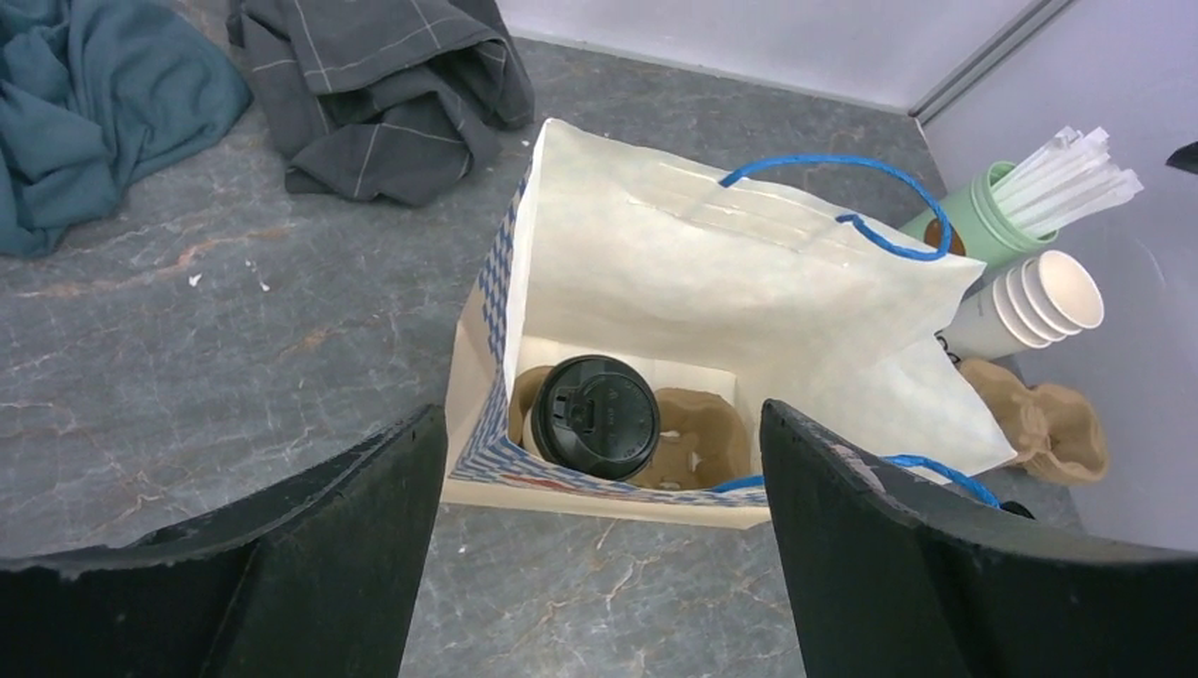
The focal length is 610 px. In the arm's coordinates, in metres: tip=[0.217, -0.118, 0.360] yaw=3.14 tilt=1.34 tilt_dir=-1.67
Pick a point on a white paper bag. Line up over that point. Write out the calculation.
White paper bag: at (697, 278)
Going straight down, the gripper lands at: (431, 557)
Error right in the image ~ 0.138 m
Error up in the image ~ 0.168 m
Image right, in the arm's axes = (cos(yaw), sin(yaw)) = (cos(3.14), sin(3.14)) = (-1.000, 0.002)
Image up, in the arm's axes = (-sin(yaw), cos(yaw)) = (-0.002, -1.000)
Move = error right * image right + error up * image up = 0.138 * (-1.000, 0.002) + 0.168 * (-0.002, -1.000) = (-0.138, -0.168) m
Target = tip + move = (0.217, -0.118) + (-0.138, -0.168) = (0.079, -0.286) m
Length of the move = sqrt((-0.138)**2 + (-0.168)**2) = 0.217 m
Lined up to begin with (within 0.02 m)? 0.217 >= 0.02, so no
